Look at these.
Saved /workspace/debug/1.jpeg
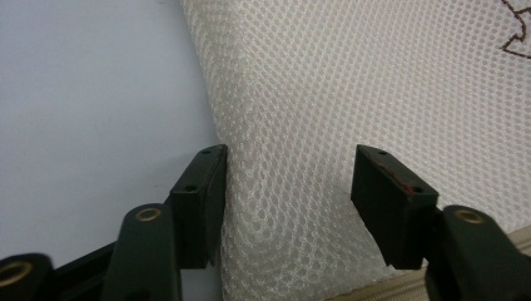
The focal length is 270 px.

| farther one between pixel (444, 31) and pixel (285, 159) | Pixel (444, 31) |
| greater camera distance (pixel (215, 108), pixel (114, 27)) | Pixel (114, 27) |
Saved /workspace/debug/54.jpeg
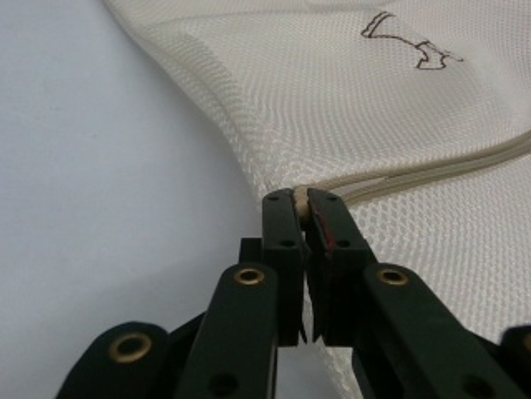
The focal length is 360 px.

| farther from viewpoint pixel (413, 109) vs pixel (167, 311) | Pixel (413, 109) |
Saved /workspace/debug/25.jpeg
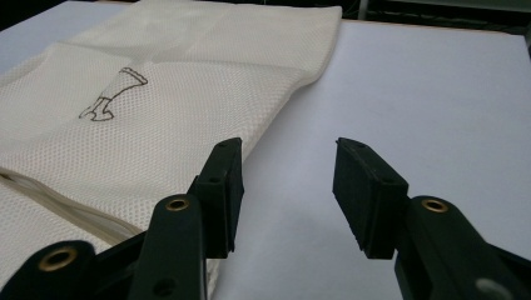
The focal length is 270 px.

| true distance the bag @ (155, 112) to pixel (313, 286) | 0.207 m |
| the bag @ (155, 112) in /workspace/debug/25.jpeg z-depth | 0.265 m |
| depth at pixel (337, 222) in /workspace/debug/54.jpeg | 0.092 m |
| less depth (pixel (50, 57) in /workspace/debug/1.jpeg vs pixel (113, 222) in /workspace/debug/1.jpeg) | Pixel (113, 222) in /workspace/debug/1.jpeg |
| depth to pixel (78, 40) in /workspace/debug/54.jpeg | 0.255 m |
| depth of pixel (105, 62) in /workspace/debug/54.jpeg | 0.246 m |
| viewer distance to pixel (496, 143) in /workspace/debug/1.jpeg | 0.127 m |
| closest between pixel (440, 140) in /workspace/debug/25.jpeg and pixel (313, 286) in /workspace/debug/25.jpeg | Pixel (313, 286) in /workspace/debug/25.jpeg |
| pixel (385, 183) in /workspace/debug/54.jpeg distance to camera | 0.195 m |
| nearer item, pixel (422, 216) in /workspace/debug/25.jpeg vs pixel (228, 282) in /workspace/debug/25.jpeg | Pixel (422, 216) in /workspace/debug/25.jpeg |
